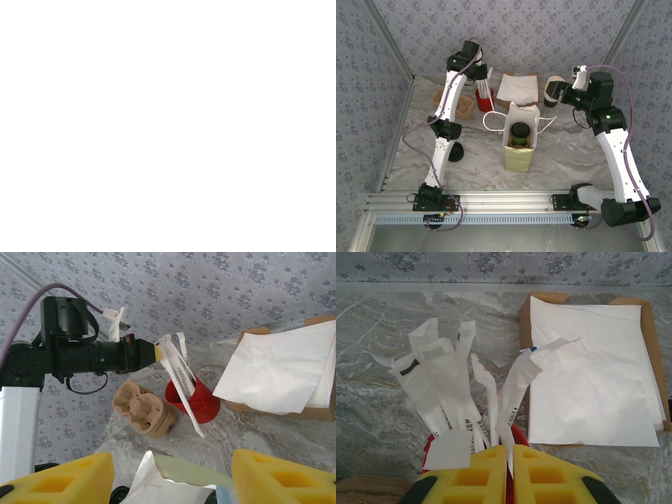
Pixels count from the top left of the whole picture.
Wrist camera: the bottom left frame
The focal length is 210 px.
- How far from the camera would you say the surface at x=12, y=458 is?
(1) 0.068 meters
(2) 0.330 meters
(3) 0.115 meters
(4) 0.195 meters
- (2) 0.330 meters
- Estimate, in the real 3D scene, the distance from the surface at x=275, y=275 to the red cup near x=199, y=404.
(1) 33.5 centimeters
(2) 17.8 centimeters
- (1) 33.5 centimeters
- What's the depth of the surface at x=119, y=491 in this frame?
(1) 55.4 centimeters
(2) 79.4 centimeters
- (1) 55.4 centimeters
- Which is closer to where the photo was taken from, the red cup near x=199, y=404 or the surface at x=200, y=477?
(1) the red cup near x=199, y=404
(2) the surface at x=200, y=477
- (2) the surface at x=200, y=477
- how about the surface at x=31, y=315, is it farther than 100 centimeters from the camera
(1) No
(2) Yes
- (1) No
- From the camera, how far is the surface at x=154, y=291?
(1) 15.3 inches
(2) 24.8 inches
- (2) 24.8 inches
